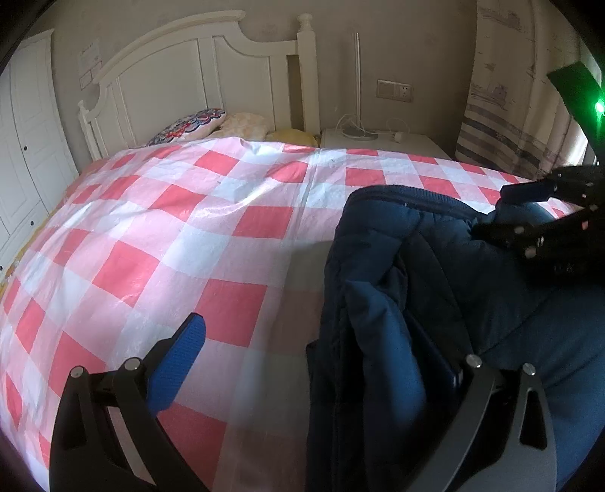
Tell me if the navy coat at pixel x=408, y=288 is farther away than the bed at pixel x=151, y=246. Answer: No.
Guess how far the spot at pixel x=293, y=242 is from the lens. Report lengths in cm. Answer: About 22 cm.
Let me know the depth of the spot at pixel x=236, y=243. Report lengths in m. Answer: About 0.22 m.
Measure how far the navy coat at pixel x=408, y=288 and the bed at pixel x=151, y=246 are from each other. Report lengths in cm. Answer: About 22 cm.
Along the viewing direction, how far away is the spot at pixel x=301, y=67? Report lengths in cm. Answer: About 73 cm.
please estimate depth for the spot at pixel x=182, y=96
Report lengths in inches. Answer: About 32 in.
